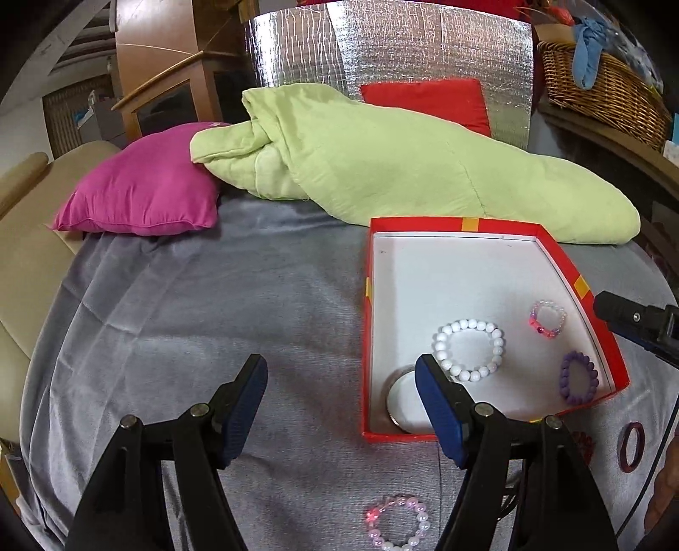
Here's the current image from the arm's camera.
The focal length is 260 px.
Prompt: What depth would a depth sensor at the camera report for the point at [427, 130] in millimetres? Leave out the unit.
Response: 305

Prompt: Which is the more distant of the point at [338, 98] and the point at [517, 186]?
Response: point at [338, 98]

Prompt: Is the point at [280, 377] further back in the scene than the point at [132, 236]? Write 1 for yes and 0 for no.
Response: 0

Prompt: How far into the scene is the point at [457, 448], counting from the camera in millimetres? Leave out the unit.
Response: 64

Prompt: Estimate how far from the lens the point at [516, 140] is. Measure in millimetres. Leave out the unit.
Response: 663

